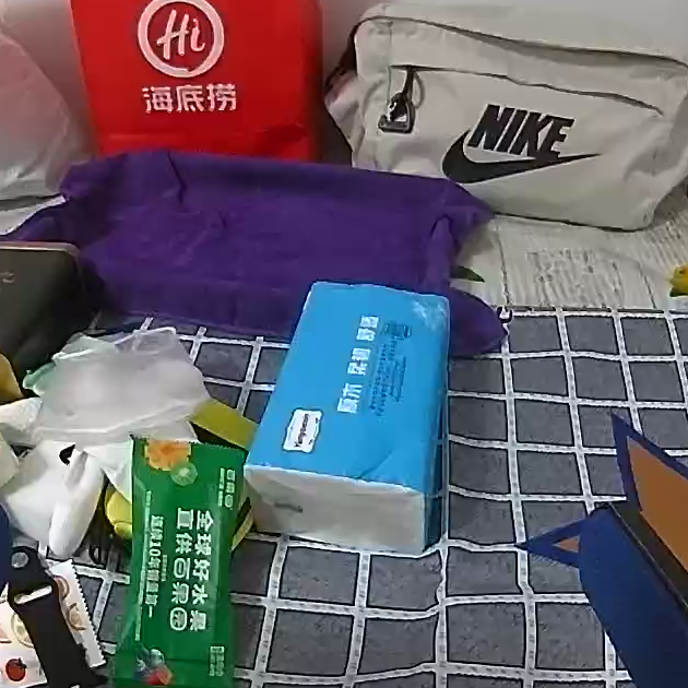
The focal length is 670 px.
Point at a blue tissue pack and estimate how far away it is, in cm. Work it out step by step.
Location: (363, 417)
Opposite edges: (264, 412), (443, 423)
Size in pixels = √((443 − 264)² + (423 − 412)²) = 179 px
Physical size ≈ 9.1 cm
Depth = focal length × physical size / size in pixels = 670 × 9.1 / 179 = 34.1 cm
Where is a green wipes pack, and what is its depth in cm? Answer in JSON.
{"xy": [178, 577], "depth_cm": 29.3}
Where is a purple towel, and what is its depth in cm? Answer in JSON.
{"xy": [259, 233], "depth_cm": 58.4}
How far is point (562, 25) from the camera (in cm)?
56.6
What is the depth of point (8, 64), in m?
0.587
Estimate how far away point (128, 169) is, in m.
0.650
